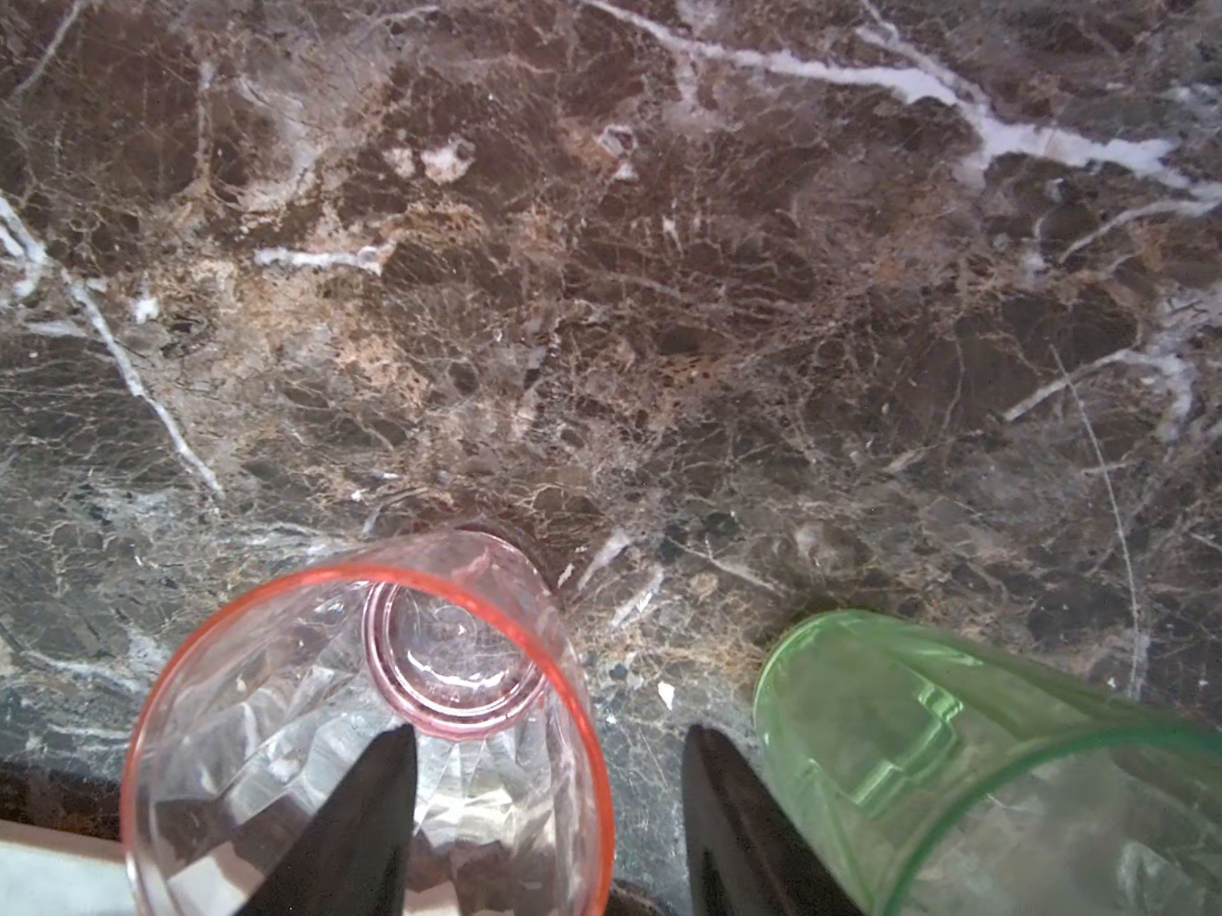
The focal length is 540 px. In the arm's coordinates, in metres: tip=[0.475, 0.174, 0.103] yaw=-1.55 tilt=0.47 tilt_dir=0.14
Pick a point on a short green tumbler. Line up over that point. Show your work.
Short green tumbler: pixel (977, 787)
Going straight down, the gripper lands at: (553, 616)
Offset right in the image ≈ 0.071 m
Offset up in the image ≈ 0.000 m
Image right, in the arm's axes = (cos(yaw), sin(yaw)) = (cos(-1.55), sin(-1.55)) = (0.021, -1.000)
Image up, in the arm's axes = (-sin(yaw), cos(yaw)) = (1.000, 0.021)
Move = offset right * image right + offset up * image up = 0.071 * (0.021, -1.000) + 0.000 * (1.000, 0.021) = (0.001, -0.071) m
Target = tip + move = (0.475, 0.174) + (0.001, -0.071) = (0.476, 0.103) m
Distance to move = sqrt(0.001^2 + (-0.071)^2) = 0.071 m
Lined up before moving (within 0.02 m)? 0.071 >= 0.02, so no
